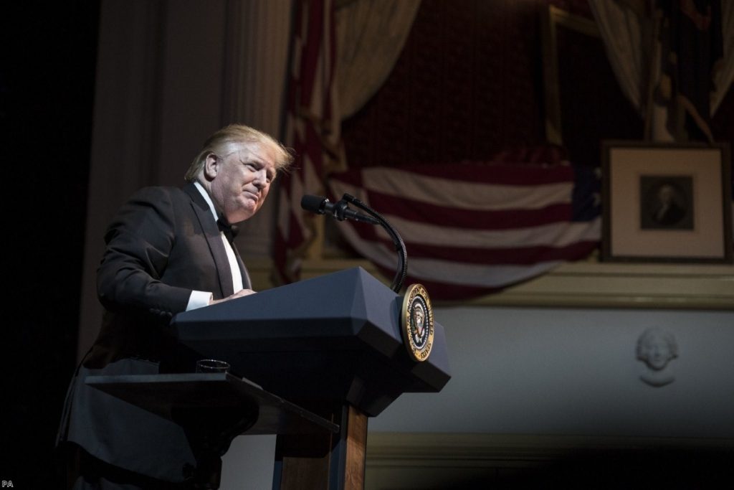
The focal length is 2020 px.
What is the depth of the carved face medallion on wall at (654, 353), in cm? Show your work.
Edges: (657, 327), (657, 387)
Actual span ≈ 29.1 cm
Span in pixels = 387 - 327 = 60 px
Depth = focal length * actual span / span in pixels = 2020 * 29.1 / 60 = 979.7 cm
